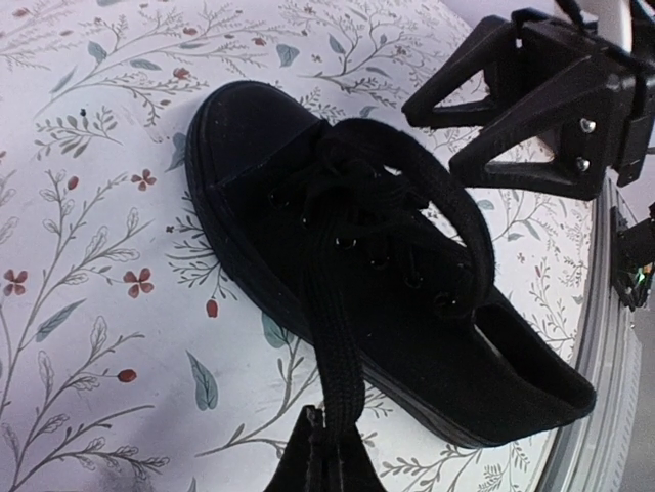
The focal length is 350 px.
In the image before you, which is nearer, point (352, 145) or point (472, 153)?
point (472, 153)

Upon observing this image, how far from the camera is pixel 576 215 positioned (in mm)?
361

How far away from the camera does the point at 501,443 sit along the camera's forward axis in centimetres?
14.2

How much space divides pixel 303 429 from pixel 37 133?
7.84 inches

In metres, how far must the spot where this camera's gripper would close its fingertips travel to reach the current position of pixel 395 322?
0.058

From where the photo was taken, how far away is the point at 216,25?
235 millimetres

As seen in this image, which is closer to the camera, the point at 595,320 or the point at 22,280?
the point at 22,280

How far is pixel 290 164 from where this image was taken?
151 millimetres

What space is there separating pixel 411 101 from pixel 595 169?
98 millimetres

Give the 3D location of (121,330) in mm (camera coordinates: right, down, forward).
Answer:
(-87, 38, 130)

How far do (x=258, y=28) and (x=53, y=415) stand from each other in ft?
0.976

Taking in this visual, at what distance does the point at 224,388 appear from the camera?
139 mm

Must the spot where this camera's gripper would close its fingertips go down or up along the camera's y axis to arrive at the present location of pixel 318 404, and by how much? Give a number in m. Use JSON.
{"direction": "down", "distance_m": 0.025}

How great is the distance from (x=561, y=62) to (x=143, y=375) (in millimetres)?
233

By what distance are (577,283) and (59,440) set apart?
0.424 meters

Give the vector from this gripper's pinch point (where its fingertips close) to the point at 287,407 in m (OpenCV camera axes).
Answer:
(-0.017, 0.023, 0.052)

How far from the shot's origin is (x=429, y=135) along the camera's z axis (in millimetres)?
279

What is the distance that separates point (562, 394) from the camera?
0.129 m

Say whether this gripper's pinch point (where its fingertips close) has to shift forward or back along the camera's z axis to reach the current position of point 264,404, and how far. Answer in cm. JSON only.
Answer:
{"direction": "forward", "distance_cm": 4.9}

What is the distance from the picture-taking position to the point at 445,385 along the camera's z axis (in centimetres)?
13.9

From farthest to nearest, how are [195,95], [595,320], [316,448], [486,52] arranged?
[595,320]
[195,95]
[486,52]
[316,448]

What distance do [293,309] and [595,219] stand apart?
1.533 feet

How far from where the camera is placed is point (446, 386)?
0.455ft

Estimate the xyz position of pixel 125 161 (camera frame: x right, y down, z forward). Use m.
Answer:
(-0.105, -0.042, 0.161)

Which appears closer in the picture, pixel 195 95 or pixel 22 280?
pixel 22 280

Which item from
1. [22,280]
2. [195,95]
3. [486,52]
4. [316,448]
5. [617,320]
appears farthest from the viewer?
[617,320]

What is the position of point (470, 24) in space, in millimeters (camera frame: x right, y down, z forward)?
(266, -395, 514)
